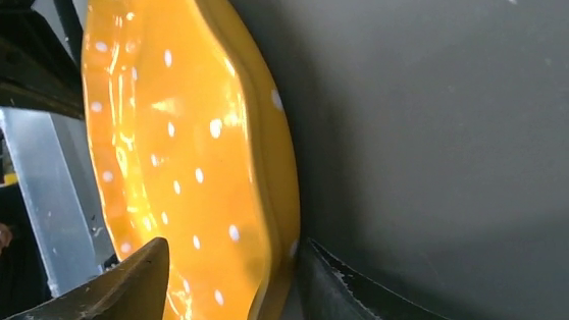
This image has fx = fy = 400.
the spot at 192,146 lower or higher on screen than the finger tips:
Higher.
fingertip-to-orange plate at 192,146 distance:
4 centimeters.
